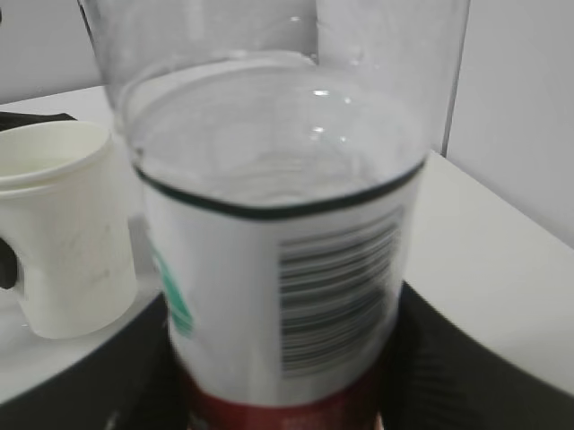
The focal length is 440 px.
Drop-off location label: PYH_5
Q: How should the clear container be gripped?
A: Grip it gently around its sides and keep it upright, so it isn't crushed or tipped.
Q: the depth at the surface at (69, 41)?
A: The camera is 624 millimeters from the surface at (69, 41).
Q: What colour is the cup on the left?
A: The cup on the left is white.
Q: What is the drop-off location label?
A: PYH_5
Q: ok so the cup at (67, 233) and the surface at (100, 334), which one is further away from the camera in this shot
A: The surface at (100, 334) is the more distant one.
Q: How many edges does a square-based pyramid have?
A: A square-based pyramid has eight edges.
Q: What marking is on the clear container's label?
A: It has a blurry barcode made of dark stripes.
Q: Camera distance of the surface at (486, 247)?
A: 312 millimeters, roughly.
